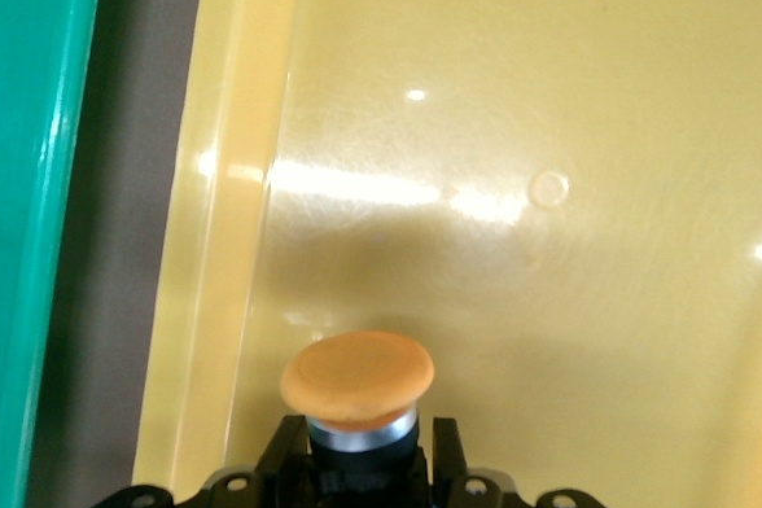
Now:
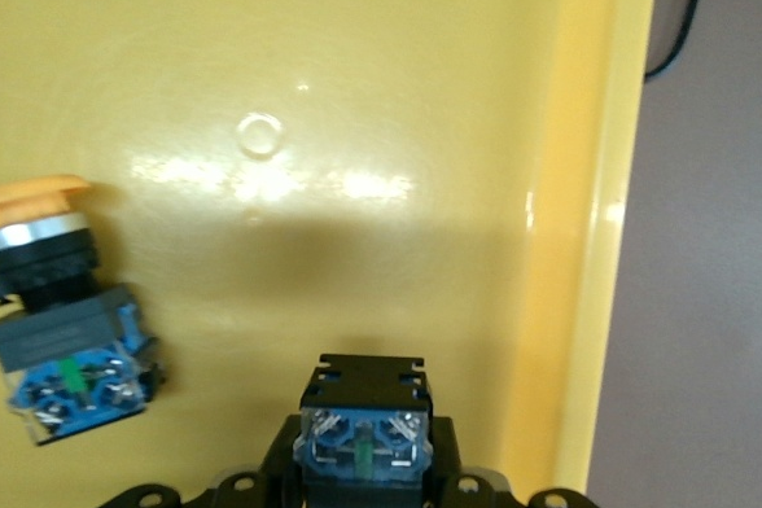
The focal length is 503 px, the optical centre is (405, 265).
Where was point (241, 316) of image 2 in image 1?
[510, 353]
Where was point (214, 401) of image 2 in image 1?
[475, 426]
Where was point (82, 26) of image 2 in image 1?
[415, 87]
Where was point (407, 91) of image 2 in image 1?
[688, 159]
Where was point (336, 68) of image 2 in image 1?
[625, 134]
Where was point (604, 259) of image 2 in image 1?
out of view
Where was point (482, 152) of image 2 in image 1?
[752, 221]
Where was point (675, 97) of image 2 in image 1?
out of view
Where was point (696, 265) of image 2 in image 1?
out of view
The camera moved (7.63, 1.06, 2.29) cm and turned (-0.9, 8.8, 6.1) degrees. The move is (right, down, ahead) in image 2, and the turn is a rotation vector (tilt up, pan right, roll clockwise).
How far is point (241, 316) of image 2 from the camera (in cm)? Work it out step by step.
In image 1: (510, 353)
Lens distortion: small
Without the rotation = (510, 353) rotated by (0.9, -8.8, -6.1) degrees = (439, 336)
Shift in x = 439 − 241 = 198 px
Pixels from centre = 439 − 405 = 34 px
Depth = (focal length × move right − pixels from centre × move ahead) / shift = (503 × 7.63 − 34 × 2.29) / 198 = (3837.89 − 77.86) / 198 = 3760.03 / 198 = 19.0 cm
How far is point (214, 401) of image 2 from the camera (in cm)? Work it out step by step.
In image 1: (475, 426)
Lens distortion: small
Without the rotation = (475, 426) rotated by (0.9, -8.8, -6.1) degrees = (413, 411)
Shift in x = 413 − 214 = 199 px
Pixels from centre = 413 − 405 = 8 px
Depth = (focal length × move right − pixels from centre × move ahead) / shift = (503 × 7.63 − 8 × 2.29) / 199 = (3837.89 − 18.32) / 199 = 3819.57 / 199 = 19.2 cm
